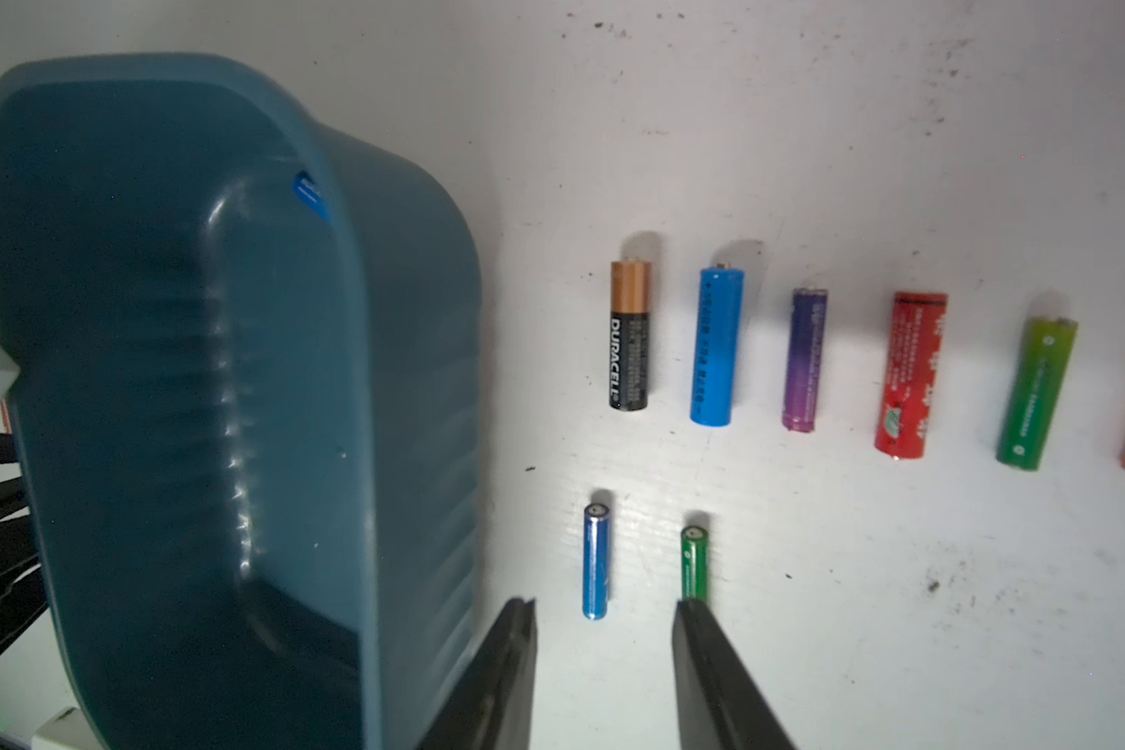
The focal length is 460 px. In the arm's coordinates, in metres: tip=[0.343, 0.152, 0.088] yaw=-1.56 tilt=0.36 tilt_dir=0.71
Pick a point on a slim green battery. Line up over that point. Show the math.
Slim green battery: pixel (1049, 333)
Where the gripper would land: (645, 465)
Gap right in the image ≈ 0.115 m
Gap up in the image ≈ 0.051 m
Image right, in the arm's axes = (cos(yaw), sin(yaw)) = (cos(-1.56), sin(-1.56)) = (0.011, -1.000)
Image up, in the arm's axes = (-sin(yaw), cos(yaw)) = (1.000, 0.011)
Move = gap right × image right + gap up × image up = 0.115 × (0.011, -1.000) + 0.051 × (1.000, 0.011) = (0.052, -0.114) m
Goal = tip + move = (0.343, 0.152) + (0.052, -0.114) = (0.395, 0.038) m
Length of the move = √(0.052² + (-0.114)²) = 0.125 m
Lined up to begin with (within 0.02 m)? 0.125 ≥ 0.02, so no
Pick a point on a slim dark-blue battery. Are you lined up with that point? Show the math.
Slim dark-blue battery: pixel (594, 514)
Where the gripper would land: (645, 465)
Gap right in the image ≈ -0.018 m
Gap up in the image ≈ -0.019 m
Image right, in the arm's axes = (cos(yaw), sin(yaw)) = (cos(-1.56), sin(-1.56)) = (0.011, -1.000)
Image up, in the arm's axes = (-sin(yaw), cos(yaw)) = (1.000, 0.011)
Move = gap right × image right + gap up × image up = -0.018 × (0.011, -1.000) + (-0.019) × (1.000, 0.011) = (-0.019, 0.018) m
Goal = tip + move = (0.343, 0.152) + (-0.019, 0.018) = (0.324, 0.170) m
Length of the move = √((-0.019)² + 0.018²) = 0.026 m
Lined up (within 0.02 m)? 0.026 ≥ 0.02, so no
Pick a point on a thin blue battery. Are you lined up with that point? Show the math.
Thin blue battery: pixel (721, 282)
Where the gripper would land: (645, 465)
Gap right in the image ≈ 0.024 m
Gap up in the image ≈ 0.064 m
Image right, in the arm's axes = (cos(yaw), sin(yaw)) = (cos(-1.56), sin(-1.56)) = (0.011, -1.000)
Image up, in the arm's axes = (-sin(yaw), cos(yaw)) = (1.000, 0.011)
Move = gap right × image right + gap up × image up = 0.024 × (0.011, -1.000) + 0.064 × (1.000, 0.011) = (0.064, -0.023) m
Goal = tip + move = (0.343, 0.152) + (0.064, -0.023) = (0.407, 0.129) m
Length of the move = √(0.064² + (-0.023)²) = 0.068 m
Lined up (within 0.02 m)? 0.068 ≥ 0.02, so no
